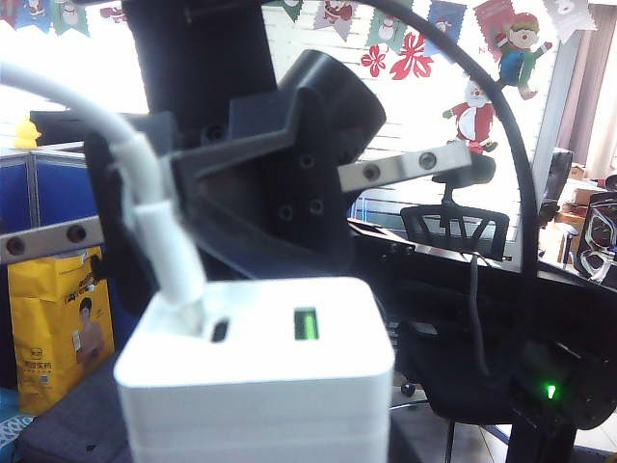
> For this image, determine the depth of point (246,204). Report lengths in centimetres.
around 12.4 cm
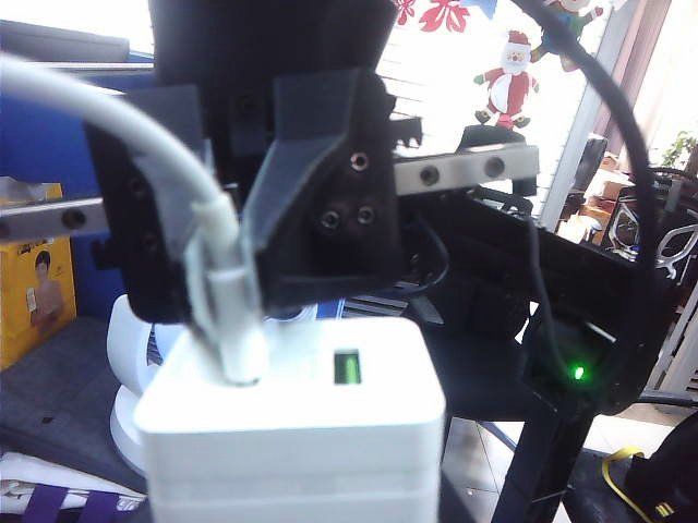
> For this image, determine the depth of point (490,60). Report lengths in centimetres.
around 179.6 cm
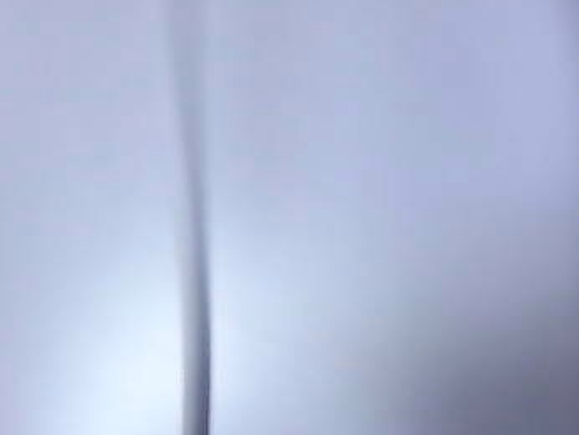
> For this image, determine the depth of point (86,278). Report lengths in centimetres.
around 16.3 cm
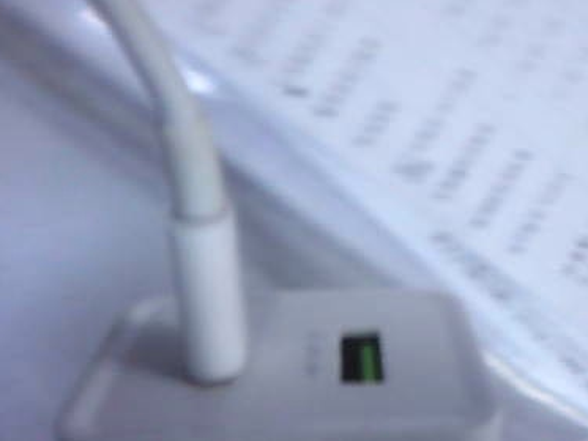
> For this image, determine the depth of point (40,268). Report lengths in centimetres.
around 14.5 cm
